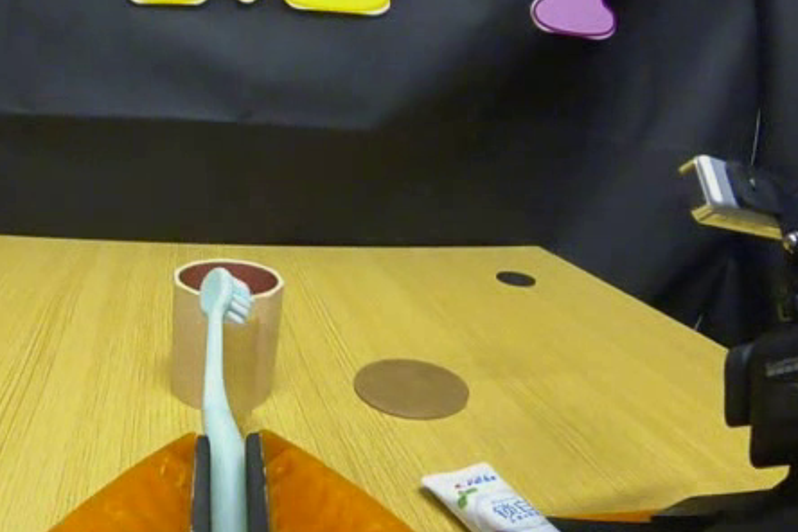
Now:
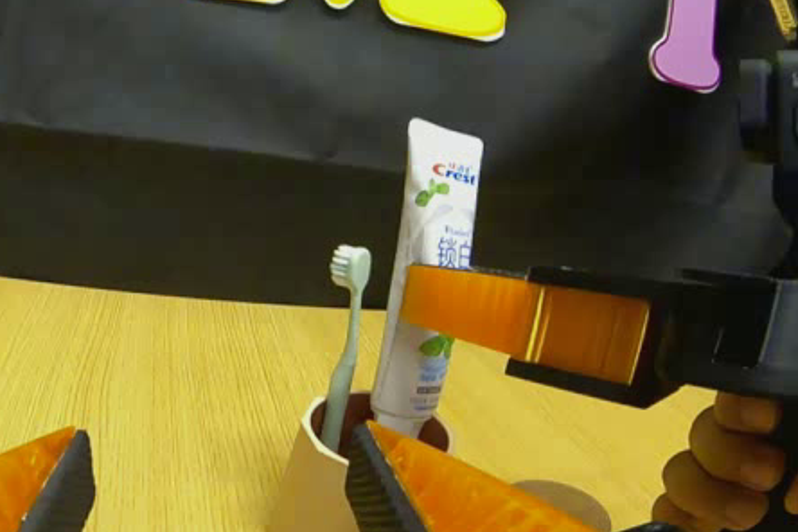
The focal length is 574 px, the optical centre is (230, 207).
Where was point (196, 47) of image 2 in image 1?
[141, 42]
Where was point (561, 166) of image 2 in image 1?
[457, 110]
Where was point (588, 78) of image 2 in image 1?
[473, 35]
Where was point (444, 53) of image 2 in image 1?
[345, 27]
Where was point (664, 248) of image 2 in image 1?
[586, 186]
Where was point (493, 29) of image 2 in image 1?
[380, 4]
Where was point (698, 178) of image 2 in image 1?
[614, 118]
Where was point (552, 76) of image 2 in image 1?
[439, 36]
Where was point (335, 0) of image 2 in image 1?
out of view
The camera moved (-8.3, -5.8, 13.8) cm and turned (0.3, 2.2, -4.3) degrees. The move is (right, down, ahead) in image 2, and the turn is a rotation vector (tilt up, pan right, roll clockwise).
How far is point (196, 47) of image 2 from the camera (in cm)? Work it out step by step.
Match in image 1: (141, 42)
Lens distortion: too large to triangulate
Depth by eye ≈ 48.7 cm
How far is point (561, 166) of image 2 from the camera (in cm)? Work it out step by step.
Match in image 1: (457, 110)
Lens distortion: too large to triangulate
Depth by eye ≈ 53.7 cm
